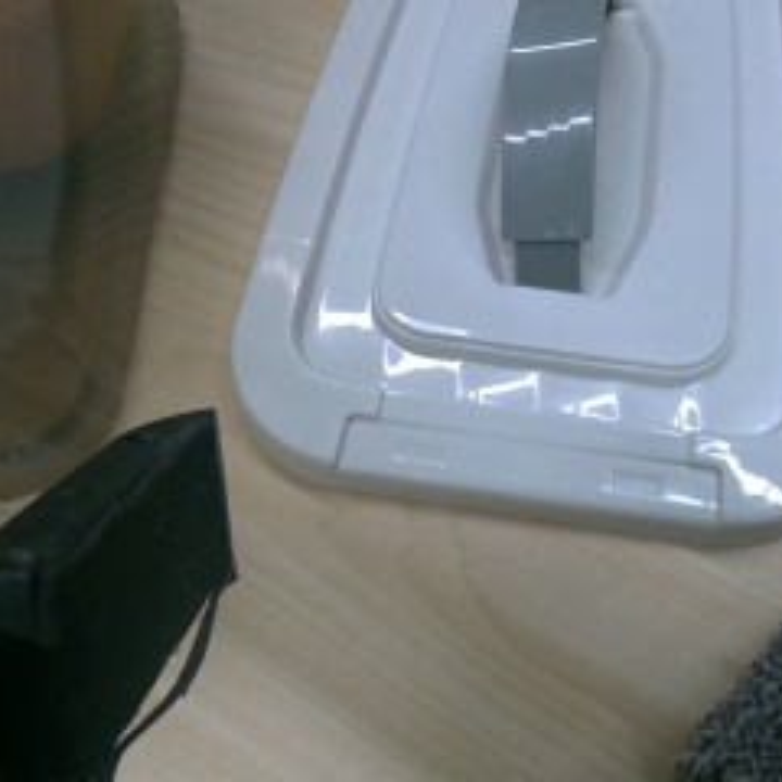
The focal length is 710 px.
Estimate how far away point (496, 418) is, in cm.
18.0
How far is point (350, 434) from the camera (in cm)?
17.8
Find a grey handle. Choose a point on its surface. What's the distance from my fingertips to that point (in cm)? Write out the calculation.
Where the fingertips would meet: pixel (533, 432), depth ≈ 11.2 cm
Grey handle: pixel (562, 141), depth ≈ 19.1 cm
Forward = object depth - fingertip depth = 19.1 - 11.2 = 7.9 cm
Right of the fingertips ≈ 1.4 cm
Down from the fingertips ≈ -7.4 cm
Straight-line distance = √(forward² + right² + down²) = √(7.9² + 1.4² + (-7.4)²) = 10.9 cm
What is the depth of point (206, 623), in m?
0.167
